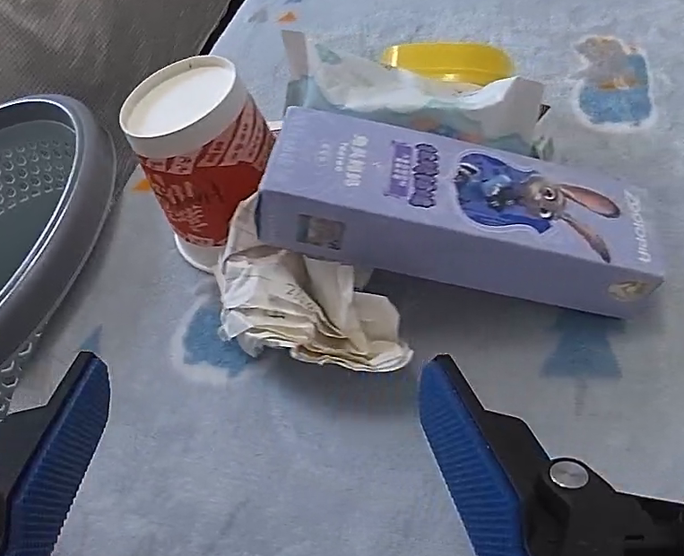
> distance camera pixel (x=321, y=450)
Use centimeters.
20.0
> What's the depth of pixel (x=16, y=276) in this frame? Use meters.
0.235
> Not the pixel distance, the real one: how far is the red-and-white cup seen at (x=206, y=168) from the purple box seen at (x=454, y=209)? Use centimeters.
9.7
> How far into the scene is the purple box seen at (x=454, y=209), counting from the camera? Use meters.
0.179
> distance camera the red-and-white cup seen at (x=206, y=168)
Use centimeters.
20.8
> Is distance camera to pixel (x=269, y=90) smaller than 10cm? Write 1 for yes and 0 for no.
0
